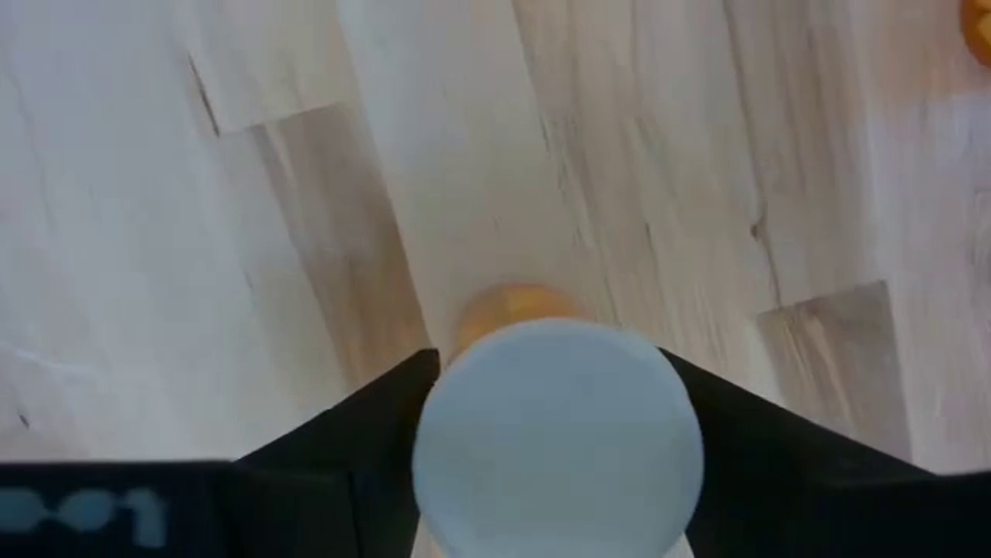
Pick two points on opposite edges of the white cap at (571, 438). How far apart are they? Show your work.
Physical span ≈ 4.2 cm
Edges: (417, 438), (700, 438)
Apparent span = 700 - 417 = 283 px
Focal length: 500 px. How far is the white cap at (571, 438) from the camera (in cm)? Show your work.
Distance from the camera = focal length × physical span / apparent span = 500 × 4.2 / 283 = 7.4 cm
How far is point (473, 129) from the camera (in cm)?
13.2
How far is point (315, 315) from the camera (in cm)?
13.7
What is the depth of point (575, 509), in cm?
7.4
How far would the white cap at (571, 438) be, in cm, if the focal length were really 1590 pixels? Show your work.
Distance from the camera = focal length × physical span / apparent span = 1590 × 4.2 / 283 = 23.6 cm
